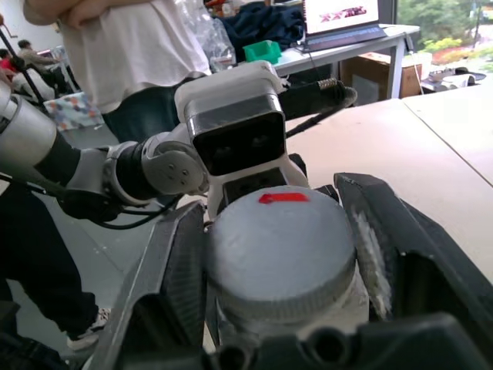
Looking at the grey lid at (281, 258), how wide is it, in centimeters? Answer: 4.1 cm.
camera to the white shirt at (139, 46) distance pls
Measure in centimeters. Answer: 88.3 cm.
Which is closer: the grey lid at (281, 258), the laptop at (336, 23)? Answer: The grey lid.
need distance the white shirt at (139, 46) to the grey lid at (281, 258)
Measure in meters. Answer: 0.959 m.
